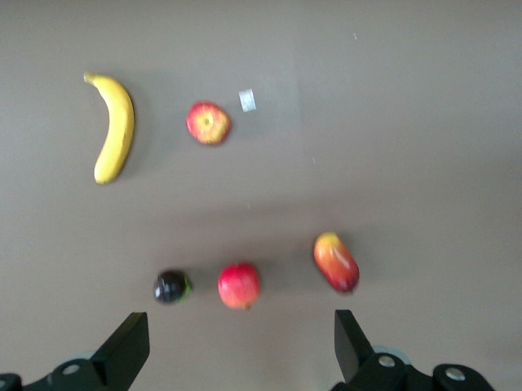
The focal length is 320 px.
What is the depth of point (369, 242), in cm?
60.8
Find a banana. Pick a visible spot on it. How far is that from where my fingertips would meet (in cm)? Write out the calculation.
Where the fingertips would meet: pixel (243, 318), depth ~ 16.4 cm
Banana: pixel (115, 151), depth ~ 54.5 cm
Ahead = object depth - fingertip depth = 54.5 - 16.4 = 38.1 cm
Right of the fingertips ~ -24.6 cm
Down from the fingertips ~ -14.5 cm
Straight-line distance = sqrt(ahead**2 + right**2 + down**2) = sqrt(38.1**2 + (-24.6)**2 + (-14.5)**2) = 47.6 cm
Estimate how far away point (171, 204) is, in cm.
59.4
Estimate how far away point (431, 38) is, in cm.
54.1
